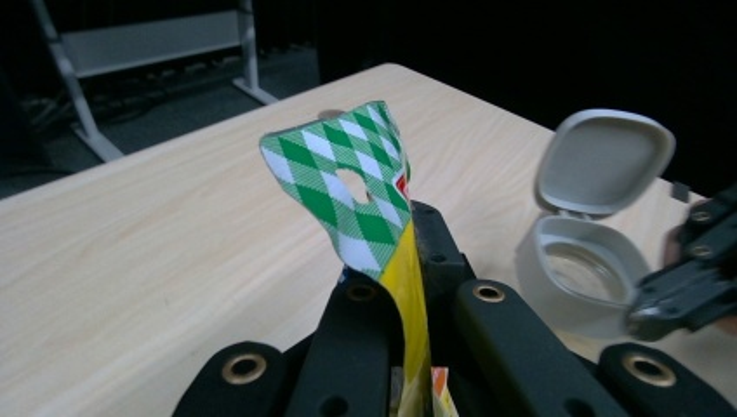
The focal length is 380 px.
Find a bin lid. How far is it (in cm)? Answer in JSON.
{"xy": [612, 146], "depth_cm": 24.9}
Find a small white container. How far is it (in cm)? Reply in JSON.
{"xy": [581, 264], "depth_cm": 28.3}
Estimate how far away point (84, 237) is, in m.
0.335
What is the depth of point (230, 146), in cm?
46.2
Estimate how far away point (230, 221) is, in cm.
37.1
